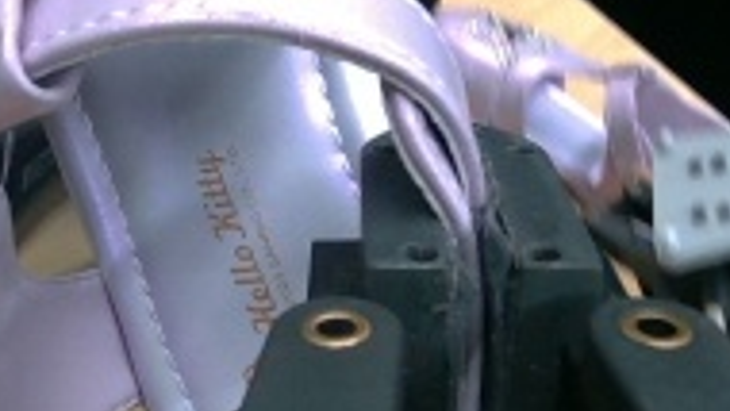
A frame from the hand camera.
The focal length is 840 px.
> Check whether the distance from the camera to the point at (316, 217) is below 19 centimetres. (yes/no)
Yes
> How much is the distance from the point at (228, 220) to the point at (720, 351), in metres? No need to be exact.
0.08 metres
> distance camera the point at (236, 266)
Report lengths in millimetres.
131 millimetres
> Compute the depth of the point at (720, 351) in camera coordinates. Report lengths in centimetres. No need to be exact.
7 centimetres
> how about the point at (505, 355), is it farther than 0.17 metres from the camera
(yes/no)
No
